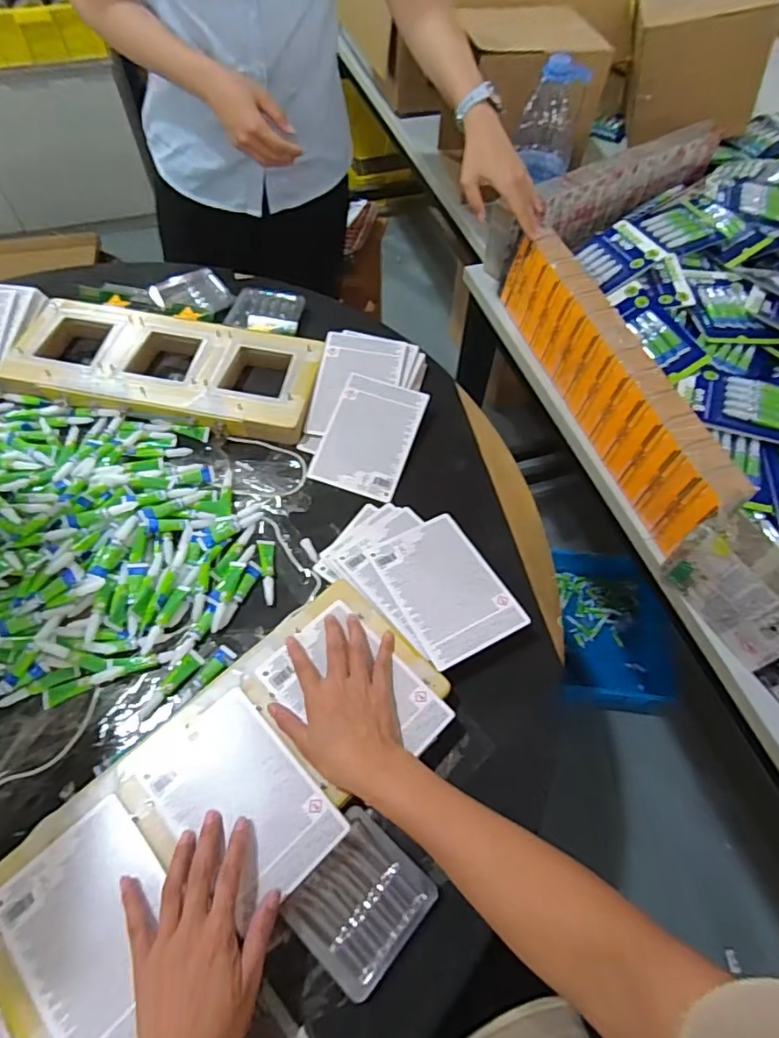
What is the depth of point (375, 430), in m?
0.74
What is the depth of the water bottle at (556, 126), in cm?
91.7
